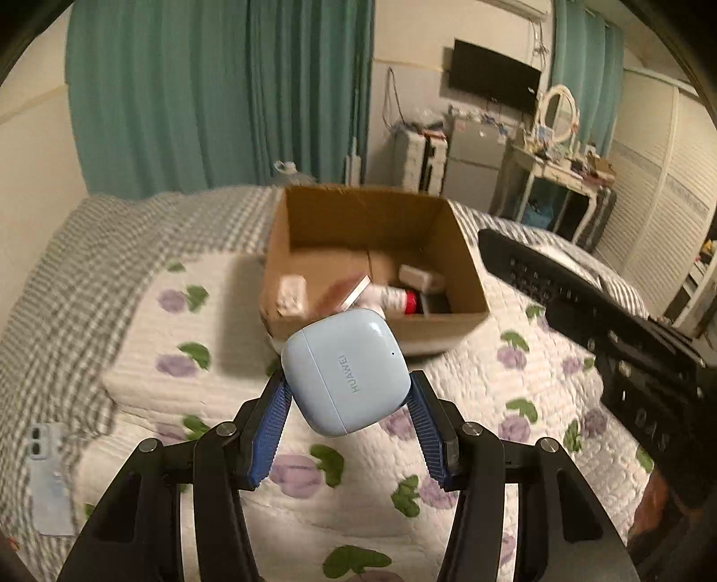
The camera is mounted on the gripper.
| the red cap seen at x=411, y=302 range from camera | 0.328m |
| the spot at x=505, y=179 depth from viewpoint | 1.761m |
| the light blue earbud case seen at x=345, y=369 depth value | 0.099m |
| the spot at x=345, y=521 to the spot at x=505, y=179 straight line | 2.338m |
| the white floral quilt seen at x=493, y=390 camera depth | 0.286m |
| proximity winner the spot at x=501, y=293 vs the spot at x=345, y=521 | the spot at x=345, y=521 |
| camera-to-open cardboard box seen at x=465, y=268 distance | 0.295m |
